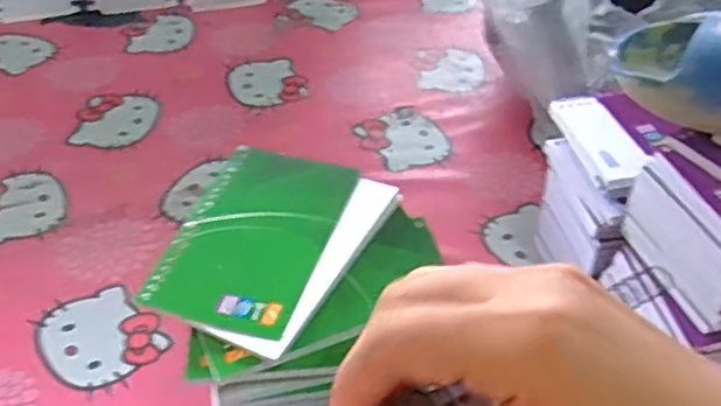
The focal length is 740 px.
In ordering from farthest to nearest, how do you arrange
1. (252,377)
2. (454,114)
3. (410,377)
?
1. (454,114)
2. (252,377)
3. (410,377)

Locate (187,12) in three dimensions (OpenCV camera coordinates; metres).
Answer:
(-0.191, -0.211, 0.822)

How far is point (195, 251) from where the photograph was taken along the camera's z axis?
15.49 inches

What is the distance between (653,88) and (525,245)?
0.196 meters

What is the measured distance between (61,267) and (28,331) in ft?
0.186

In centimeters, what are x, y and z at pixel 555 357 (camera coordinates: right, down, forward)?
(4.7, 3.8, 18.1)

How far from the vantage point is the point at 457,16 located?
0.814 m

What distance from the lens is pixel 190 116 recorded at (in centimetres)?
68.0

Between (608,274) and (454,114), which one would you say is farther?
(454,114)

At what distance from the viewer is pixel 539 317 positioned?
182 millimetres

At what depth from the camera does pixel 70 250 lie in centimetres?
55.1

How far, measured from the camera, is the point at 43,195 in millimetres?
597

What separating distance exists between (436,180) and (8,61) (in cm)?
45.2

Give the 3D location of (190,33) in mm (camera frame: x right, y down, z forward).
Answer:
(-179, -179, 785)

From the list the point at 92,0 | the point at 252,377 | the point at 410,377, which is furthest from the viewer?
the point at 92,0

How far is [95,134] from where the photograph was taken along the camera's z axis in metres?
0.655

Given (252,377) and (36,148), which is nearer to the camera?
(252,377)

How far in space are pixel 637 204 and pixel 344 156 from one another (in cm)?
28.2

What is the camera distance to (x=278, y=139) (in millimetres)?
659

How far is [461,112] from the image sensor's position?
26.81 inches

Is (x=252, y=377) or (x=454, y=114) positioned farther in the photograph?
(x=454, y=114)

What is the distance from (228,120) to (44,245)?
0.647 feet

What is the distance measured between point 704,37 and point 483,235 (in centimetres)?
23.1
